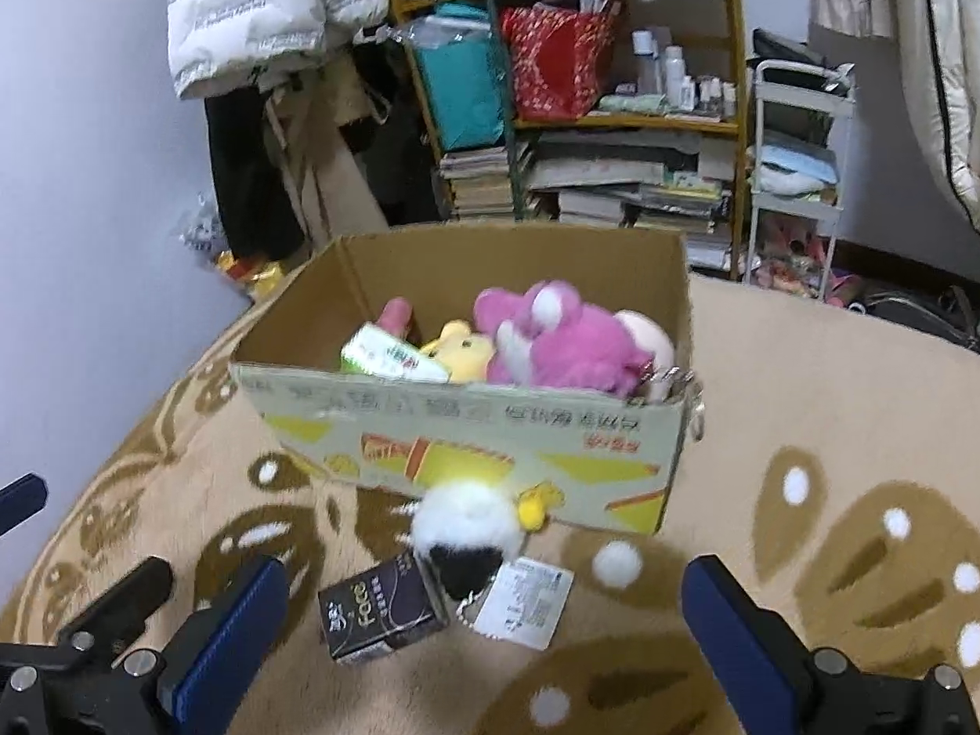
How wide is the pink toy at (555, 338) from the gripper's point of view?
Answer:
4.4 cm
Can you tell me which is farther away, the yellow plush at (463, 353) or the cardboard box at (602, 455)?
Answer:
The yellow plush
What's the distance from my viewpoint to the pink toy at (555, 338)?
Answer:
19.8 cm
